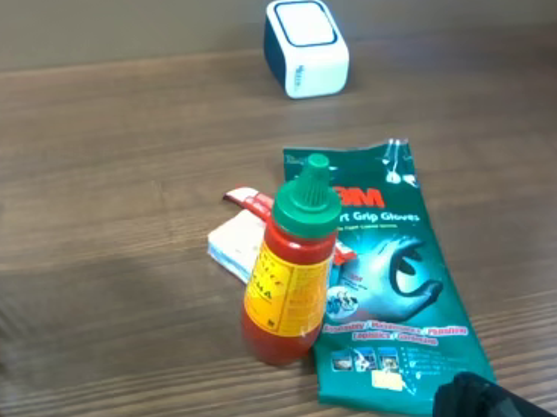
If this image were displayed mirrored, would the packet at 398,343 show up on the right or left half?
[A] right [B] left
B
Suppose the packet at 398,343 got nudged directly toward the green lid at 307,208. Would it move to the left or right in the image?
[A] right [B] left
B
